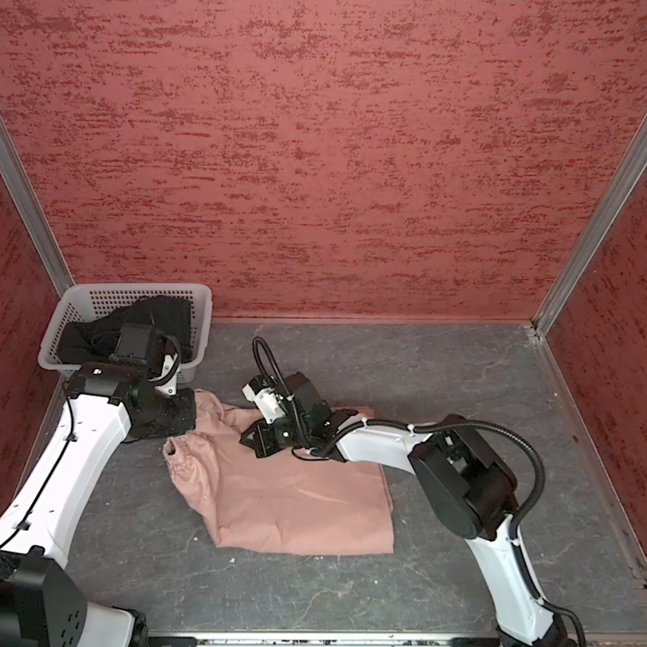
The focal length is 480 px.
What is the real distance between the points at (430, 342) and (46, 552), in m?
0.986
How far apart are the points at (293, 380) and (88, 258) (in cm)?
62.1
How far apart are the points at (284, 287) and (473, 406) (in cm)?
52.2
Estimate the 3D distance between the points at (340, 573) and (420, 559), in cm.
14.7
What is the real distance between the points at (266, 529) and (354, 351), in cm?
50.7
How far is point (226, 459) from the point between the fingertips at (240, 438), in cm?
5.0
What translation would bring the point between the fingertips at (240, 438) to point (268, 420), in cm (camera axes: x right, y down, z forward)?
6.0, -4.6, -7.9
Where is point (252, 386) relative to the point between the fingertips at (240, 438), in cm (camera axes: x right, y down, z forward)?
2.8, -10.6, -5.2
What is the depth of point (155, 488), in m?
0.947
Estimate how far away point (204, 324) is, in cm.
109.0
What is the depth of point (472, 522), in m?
0.559
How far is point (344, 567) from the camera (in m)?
0.855
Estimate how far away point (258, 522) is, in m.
0.853
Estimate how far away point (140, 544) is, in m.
0.879
